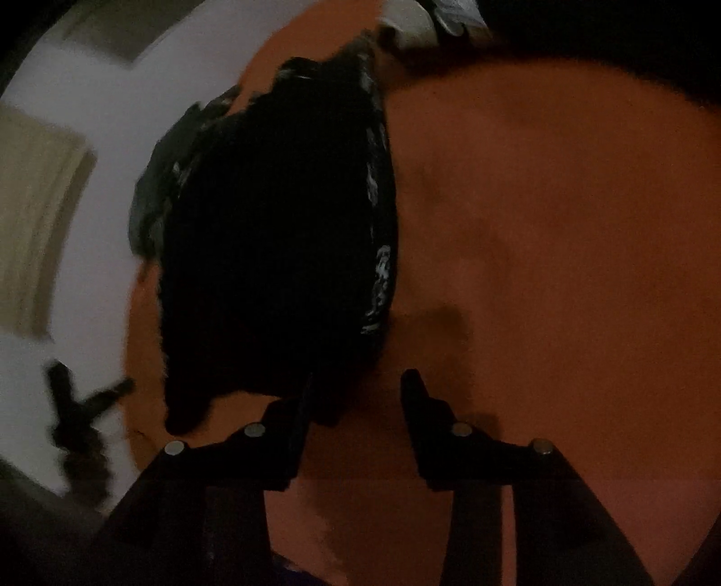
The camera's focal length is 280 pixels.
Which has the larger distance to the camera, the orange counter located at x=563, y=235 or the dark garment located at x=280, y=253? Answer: the dark garment
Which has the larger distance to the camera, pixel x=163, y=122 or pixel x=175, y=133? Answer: pixel x=163, y=122
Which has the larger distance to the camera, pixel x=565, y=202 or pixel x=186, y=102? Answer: pixel x=186, y=102
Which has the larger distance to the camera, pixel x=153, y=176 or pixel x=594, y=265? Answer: pixel x=153, y=176
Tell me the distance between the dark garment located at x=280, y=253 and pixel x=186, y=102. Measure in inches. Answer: 35.7 in
